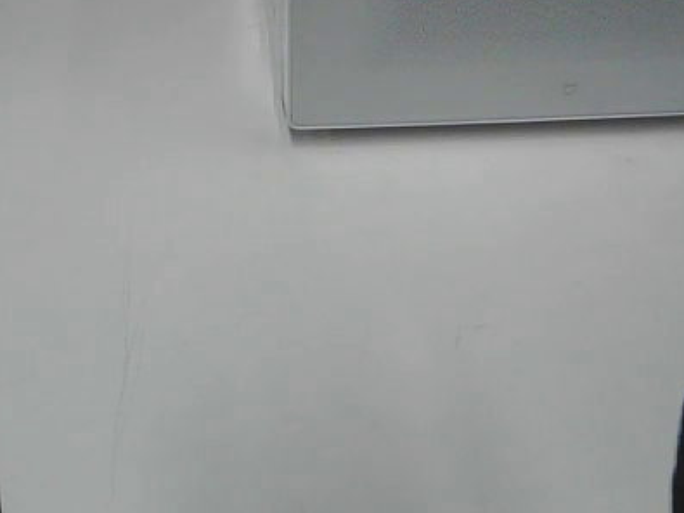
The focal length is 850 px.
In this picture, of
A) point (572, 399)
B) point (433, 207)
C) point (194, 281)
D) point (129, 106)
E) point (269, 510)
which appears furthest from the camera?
point (129, 106)

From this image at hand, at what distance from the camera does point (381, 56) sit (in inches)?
19.85

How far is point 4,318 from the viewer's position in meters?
0.46

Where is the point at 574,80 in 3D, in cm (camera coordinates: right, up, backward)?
(14.5, 11.0, -53.8)

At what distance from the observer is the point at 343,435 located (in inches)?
16.49

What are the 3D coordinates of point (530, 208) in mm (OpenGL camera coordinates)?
(116, 29, -525)

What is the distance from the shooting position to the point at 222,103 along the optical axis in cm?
57.9

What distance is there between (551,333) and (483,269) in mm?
54

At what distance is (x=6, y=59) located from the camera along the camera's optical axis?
0.60m

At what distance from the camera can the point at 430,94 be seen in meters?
0.53

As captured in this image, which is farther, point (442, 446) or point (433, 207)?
point (433, 207)

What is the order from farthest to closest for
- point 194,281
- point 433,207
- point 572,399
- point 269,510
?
point 433,207 → point 194,281 → point 572,399 → point 269,510

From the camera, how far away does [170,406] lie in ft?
1.40

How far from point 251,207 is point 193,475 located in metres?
0.18

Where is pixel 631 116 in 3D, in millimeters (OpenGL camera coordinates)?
(193, 93, -574)

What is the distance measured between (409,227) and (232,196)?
0.359ft

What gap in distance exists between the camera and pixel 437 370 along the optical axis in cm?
44.6

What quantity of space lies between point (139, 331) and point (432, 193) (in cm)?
19.7

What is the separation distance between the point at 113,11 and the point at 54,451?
1.194 ft

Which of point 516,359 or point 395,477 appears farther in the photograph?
point 516,359

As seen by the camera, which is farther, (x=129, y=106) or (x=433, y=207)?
(x=129, y=106)

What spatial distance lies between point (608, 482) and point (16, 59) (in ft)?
1.54

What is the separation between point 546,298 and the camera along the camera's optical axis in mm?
479
